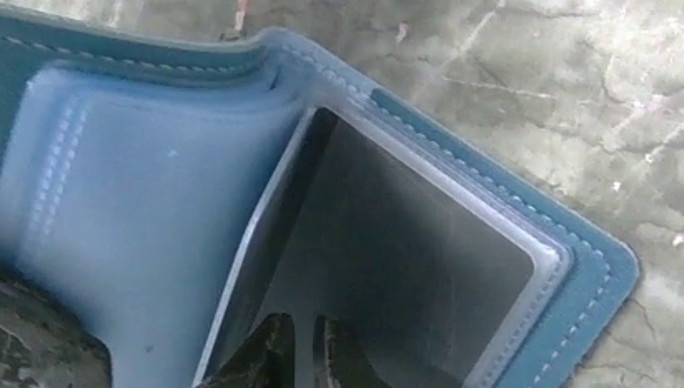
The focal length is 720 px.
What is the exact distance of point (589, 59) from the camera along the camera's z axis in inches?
4.64

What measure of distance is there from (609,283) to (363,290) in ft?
0.164

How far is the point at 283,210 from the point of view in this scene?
0.482 feet

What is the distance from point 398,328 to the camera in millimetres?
146

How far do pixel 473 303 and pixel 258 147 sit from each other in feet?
0.162

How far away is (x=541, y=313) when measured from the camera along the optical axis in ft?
0.421

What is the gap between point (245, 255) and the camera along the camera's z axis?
138 mm

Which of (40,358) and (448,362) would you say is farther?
(448,362)

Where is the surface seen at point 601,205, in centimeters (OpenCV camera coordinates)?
(4.3, 0.2, 12.1)

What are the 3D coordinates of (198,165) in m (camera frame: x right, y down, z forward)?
(-0.024, -0.004, 0.119)

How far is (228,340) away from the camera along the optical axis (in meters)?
0.146

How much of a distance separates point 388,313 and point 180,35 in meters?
0.080

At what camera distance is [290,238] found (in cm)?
15.8

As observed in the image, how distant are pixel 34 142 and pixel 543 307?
8.8 centimetres

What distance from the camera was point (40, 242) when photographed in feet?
0.366

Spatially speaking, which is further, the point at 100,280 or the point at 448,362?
the point at 448,362

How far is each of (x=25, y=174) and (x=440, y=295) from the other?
0.253ft

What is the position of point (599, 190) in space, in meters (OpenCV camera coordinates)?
(0.043, 0.000, 0.120)

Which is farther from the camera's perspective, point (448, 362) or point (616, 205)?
point (448, 362)

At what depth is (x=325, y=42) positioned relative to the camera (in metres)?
0.147
